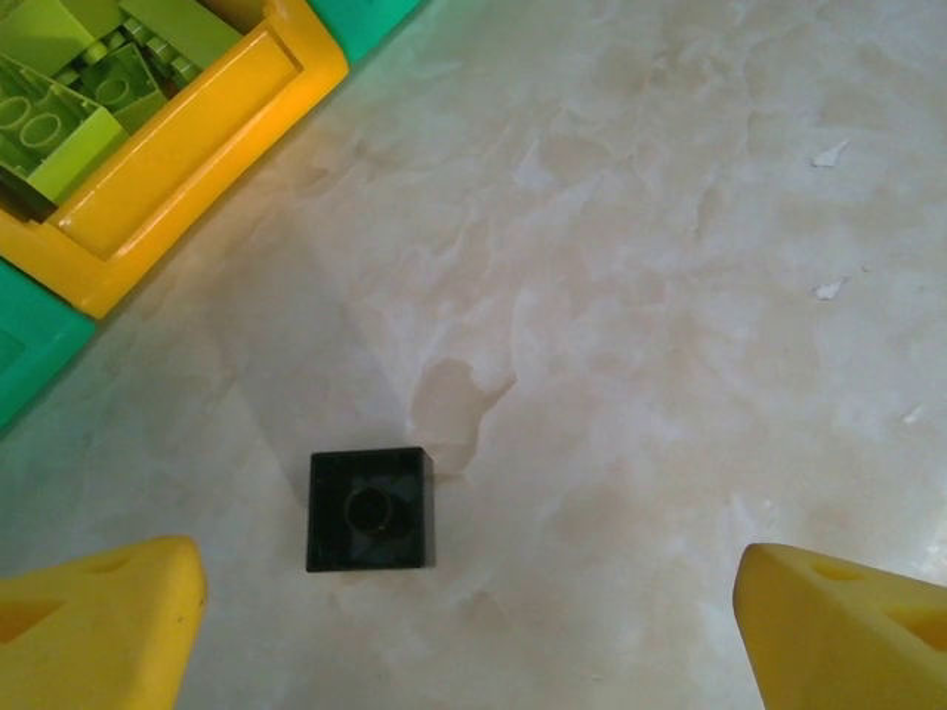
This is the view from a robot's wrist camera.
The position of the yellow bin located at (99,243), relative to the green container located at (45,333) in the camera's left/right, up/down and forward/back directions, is 0.014m to the right, 0.027m up and 0.003m forward.
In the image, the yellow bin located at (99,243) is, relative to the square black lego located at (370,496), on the left.
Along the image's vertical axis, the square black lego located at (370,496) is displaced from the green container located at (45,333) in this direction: down.
